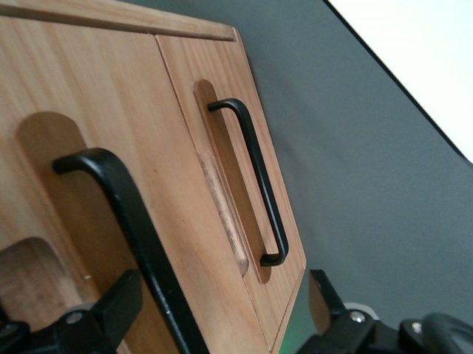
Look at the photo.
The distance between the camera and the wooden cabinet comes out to 17.1 centimeters.
